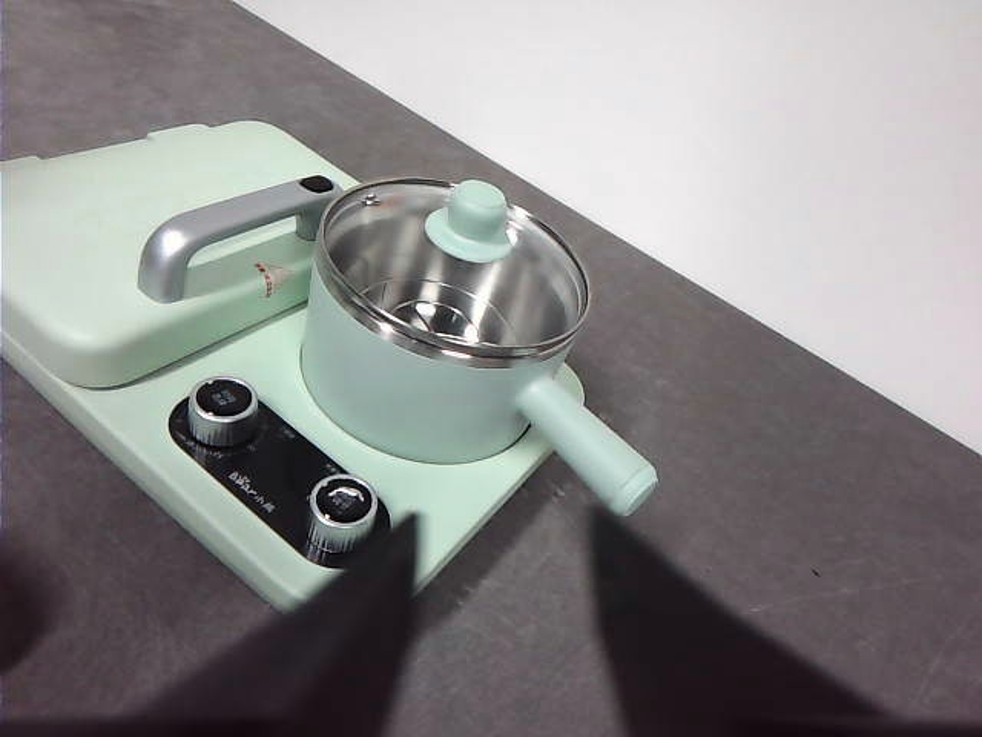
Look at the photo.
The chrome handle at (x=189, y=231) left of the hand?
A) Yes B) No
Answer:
A) Yes
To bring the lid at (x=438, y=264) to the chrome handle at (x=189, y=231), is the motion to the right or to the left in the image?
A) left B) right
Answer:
A) left
